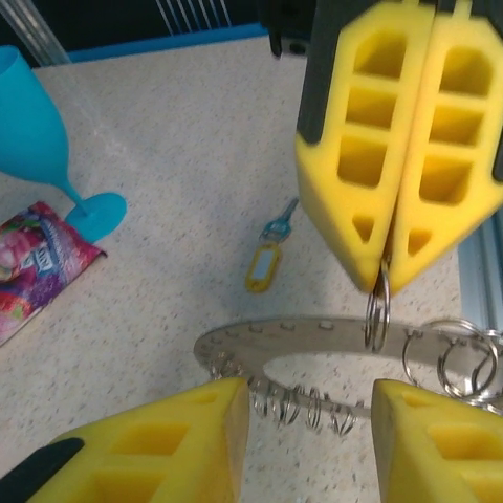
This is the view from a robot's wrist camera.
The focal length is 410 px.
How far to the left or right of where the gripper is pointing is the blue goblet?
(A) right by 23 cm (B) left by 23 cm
B
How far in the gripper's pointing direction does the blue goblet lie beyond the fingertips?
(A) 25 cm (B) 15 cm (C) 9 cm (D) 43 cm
A
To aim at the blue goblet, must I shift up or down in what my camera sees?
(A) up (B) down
A
